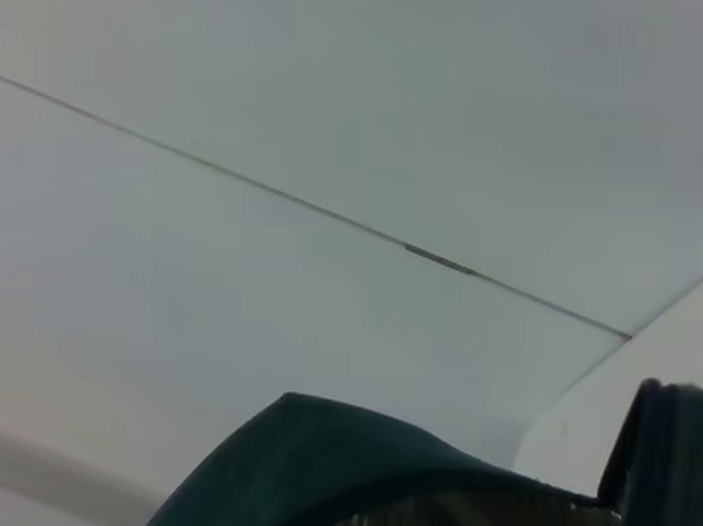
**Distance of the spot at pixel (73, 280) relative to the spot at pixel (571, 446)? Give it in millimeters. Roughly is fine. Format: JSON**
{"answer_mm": 378}

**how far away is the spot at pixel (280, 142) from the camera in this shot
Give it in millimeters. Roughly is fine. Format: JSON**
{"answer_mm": 622}

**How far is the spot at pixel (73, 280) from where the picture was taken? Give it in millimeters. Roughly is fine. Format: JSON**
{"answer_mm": 837}

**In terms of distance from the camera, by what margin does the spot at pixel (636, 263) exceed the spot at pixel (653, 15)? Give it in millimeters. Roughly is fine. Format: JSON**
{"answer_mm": 160}

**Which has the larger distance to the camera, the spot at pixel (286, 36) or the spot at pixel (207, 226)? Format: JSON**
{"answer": "spot at pixel (207, 226)"}

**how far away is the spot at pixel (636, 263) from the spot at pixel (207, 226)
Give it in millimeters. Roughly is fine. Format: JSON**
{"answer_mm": 265}

